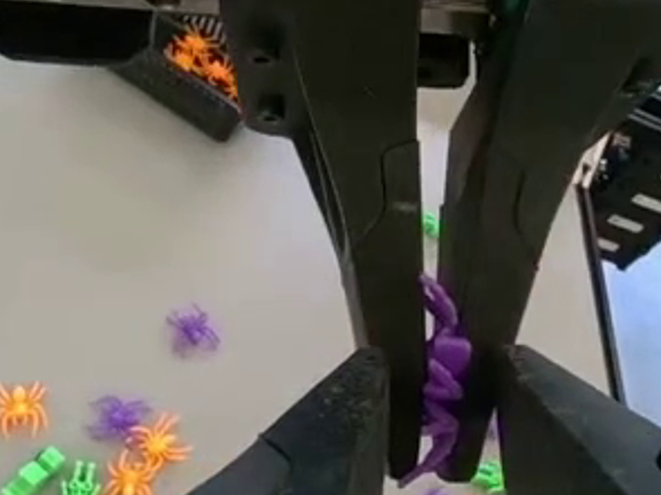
Input: Along the viewing direction, how far away is the point at (568, 34)?
Output: 10.8 centimeters
Input: The point at (657, 292) to the point at (341, 39), how far?
Output: 199.2 centimeters
Input: How far is it from the point at (543, 370) over to the point at (234, 368)?
Output: 35.4 centimeters
Input: does the point at (543, 370) exceed 20 centimeters in distance from the camera
True or false?
Output: false
Input: depth from camera for the point at (657, 292)
Output: 189.7 centimeters
